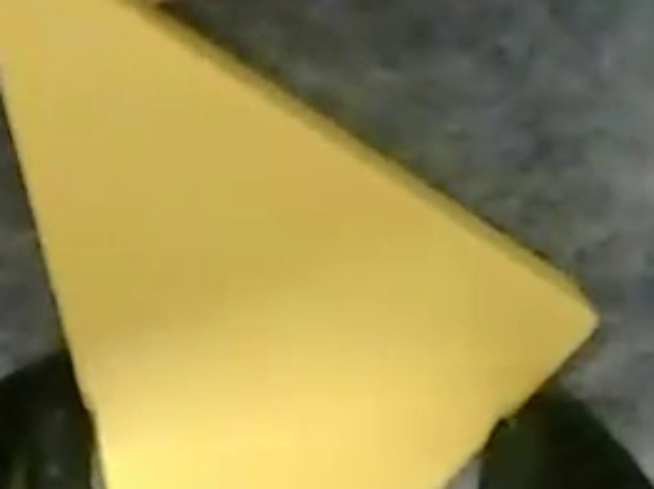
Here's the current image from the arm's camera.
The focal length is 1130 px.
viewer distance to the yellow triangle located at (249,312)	10.6 cm.
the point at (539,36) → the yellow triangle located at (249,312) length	3.6 cm.
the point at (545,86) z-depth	10.6 cm.
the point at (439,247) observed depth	10.5 cm.
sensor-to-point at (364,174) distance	10.1 cm.
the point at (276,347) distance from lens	10.8 cm.
